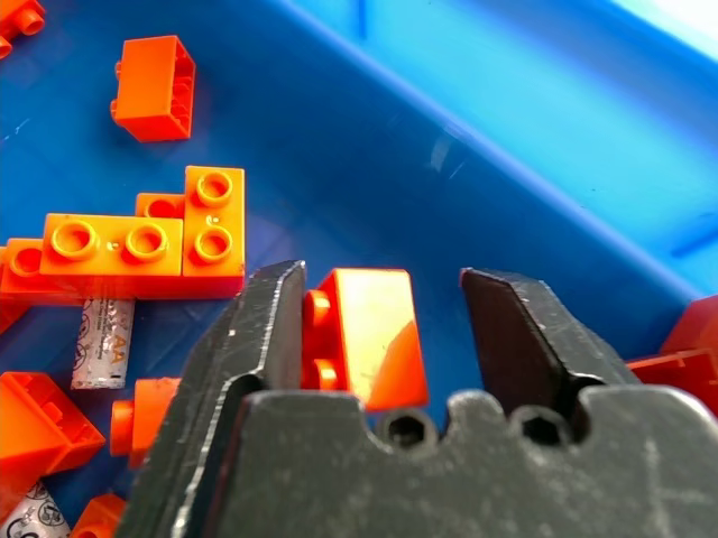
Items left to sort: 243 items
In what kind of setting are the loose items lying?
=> Inside a blue plastic bin
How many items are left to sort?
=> There are 243 items left to sort.
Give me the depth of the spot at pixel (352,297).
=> 0.097 m
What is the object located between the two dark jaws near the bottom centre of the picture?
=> An orange toy brick
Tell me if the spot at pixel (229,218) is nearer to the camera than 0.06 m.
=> no
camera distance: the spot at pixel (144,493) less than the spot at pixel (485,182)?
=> yes
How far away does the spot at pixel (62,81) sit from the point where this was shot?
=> 0.161 m
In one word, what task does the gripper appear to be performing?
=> Grasping
